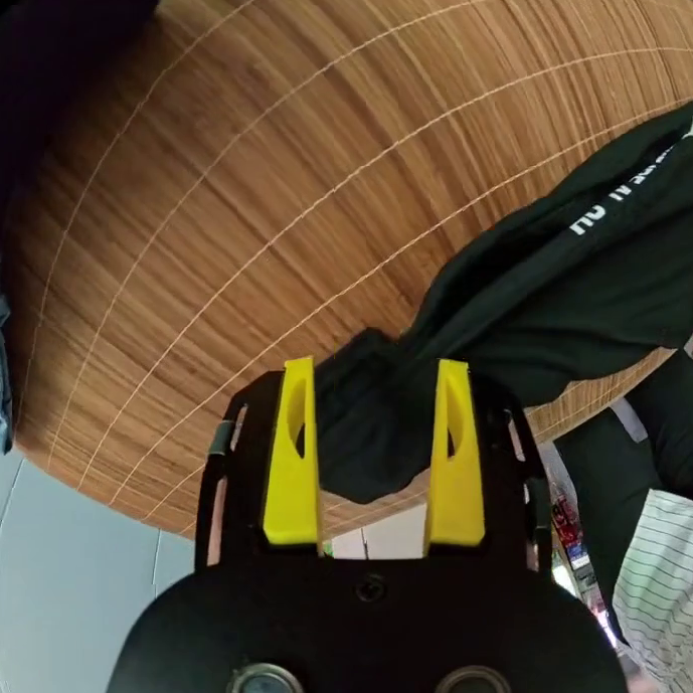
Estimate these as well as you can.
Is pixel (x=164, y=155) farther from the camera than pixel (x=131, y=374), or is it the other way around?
Pixel (x=131, y=374)
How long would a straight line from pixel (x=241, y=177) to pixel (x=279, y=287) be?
5.7 centimetres
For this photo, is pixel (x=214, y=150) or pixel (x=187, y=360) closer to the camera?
Pixel (x=214, y=150)
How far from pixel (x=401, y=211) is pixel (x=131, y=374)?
19.9 centimetres
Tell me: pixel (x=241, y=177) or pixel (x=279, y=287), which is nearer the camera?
Pixel (x=241, y=177)
